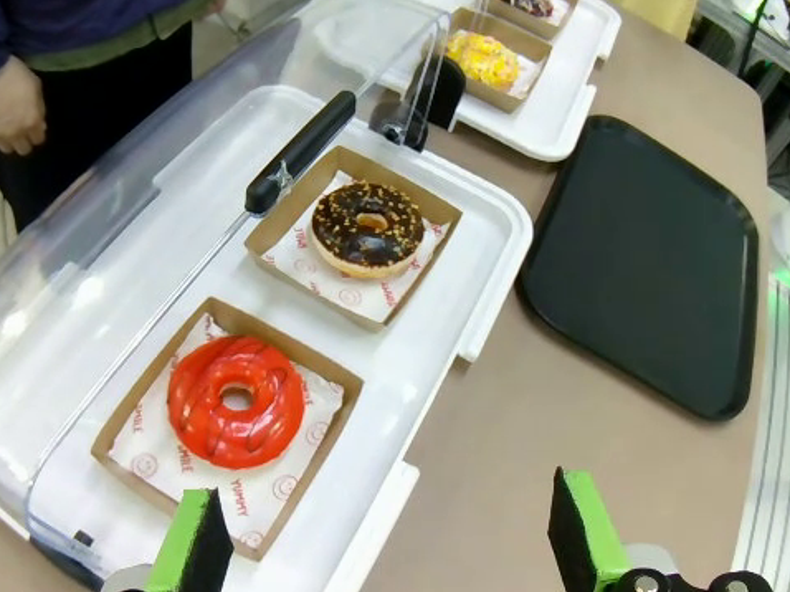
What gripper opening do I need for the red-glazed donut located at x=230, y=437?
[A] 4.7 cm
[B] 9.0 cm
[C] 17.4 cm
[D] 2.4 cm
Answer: B
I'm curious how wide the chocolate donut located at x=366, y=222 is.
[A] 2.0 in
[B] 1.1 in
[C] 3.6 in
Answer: C
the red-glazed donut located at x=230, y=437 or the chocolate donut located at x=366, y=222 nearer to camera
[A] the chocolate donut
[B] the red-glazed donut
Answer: B
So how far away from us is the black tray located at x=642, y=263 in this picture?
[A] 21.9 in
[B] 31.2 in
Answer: A
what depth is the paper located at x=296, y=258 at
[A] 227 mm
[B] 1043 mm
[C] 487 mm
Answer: C
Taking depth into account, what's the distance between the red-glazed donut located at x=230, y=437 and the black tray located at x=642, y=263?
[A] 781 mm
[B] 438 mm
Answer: B
